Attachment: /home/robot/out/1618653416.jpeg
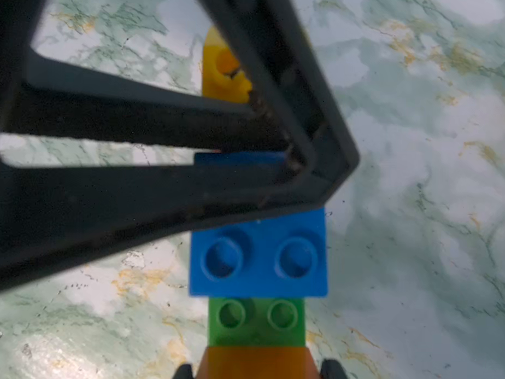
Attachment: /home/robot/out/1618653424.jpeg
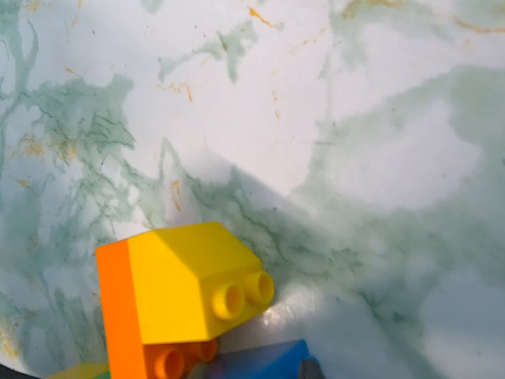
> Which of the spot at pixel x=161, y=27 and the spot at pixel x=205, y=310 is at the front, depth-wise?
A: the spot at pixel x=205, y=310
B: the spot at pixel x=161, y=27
A: the spot at pixel x=205, y=310
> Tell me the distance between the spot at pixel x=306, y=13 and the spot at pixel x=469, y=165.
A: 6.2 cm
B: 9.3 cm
A: 6.2 cm
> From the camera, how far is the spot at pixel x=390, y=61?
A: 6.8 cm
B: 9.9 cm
B: 9.9 cm
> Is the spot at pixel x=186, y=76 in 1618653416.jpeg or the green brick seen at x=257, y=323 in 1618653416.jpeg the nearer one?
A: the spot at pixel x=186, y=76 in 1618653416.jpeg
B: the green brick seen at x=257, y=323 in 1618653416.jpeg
B: the green brick seen at x=257, y=323 in 1618653416.jpeg
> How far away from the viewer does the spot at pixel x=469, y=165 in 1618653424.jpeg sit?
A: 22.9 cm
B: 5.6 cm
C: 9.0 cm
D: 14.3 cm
C: 9.0 cm
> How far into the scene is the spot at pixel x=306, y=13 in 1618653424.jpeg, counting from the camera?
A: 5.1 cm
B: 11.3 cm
B: 11.3 cm
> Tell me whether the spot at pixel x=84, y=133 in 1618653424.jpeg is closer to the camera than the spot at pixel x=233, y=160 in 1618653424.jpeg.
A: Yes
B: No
B: No
